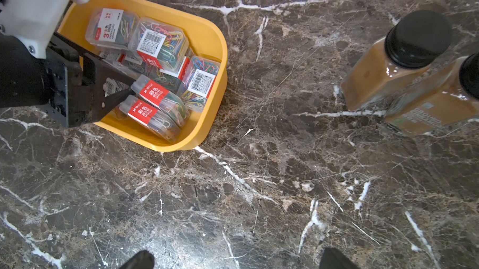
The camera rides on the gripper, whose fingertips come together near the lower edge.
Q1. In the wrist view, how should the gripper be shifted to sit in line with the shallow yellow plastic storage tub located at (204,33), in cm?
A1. 4.6 left; 12.0 up

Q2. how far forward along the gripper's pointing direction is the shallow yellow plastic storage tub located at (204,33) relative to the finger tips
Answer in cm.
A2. 21.4

